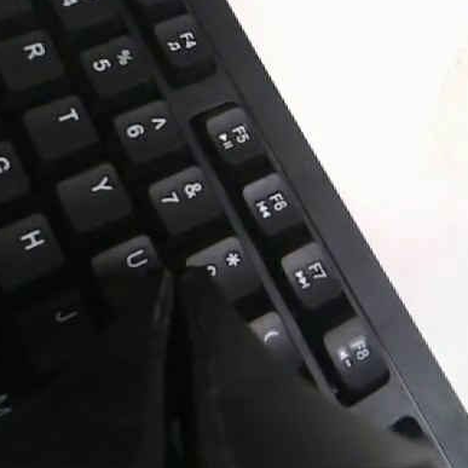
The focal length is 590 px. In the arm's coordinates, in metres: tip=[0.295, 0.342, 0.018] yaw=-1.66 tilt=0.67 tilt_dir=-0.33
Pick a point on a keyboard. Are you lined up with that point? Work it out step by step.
Keyboard: pixel (34, 109)
Where the gripper would land, going straight down: (161, 343)
Error right in the picture ≈ -0.032 m
Error up in the picture ≈ 0.052 m
Picture right, in the arm's axes = (cos(yaw), sin(yaw)) = (cos(-1.66), sin(-1.66)) = (-0.089, -0.996)
Picture up, in the arm's axes = (-sin(yaw), cos(yaw)) = (0.996, -0.089)
Move = error right · picture right + error up · picture up = -0.032 · (-0.089, -0.996) + 0.052 · (0.996, -0.089) = (0.055, 0.027) m
Goal = tip + move = (0.295, 0.342) + (0.055, 0.027) = (0.350, 0.369) m
Distance to move = √(0.055² + 0.027²) = 0.061 m
Lined up (within 0.02 m)? 0.061 ≥ 0.02, so no
